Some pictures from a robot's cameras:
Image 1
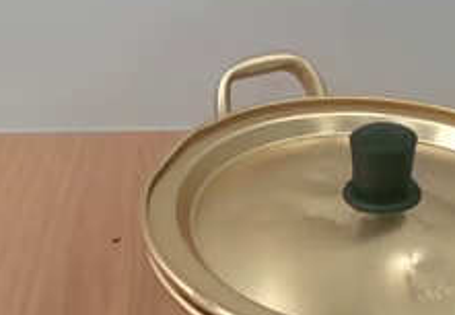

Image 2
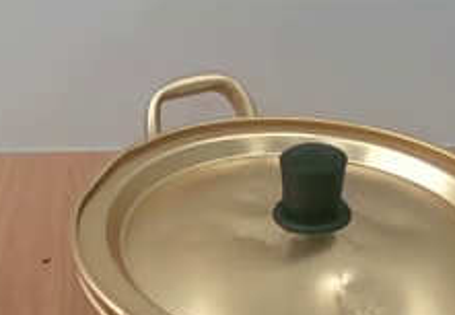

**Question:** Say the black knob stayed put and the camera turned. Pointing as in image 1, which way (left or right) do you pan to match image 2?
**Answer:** Right

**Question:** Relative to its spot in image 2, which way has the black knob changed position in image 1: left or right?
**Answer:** Right

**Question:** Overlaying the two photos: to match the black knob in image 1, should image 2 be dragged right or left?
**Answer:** Right

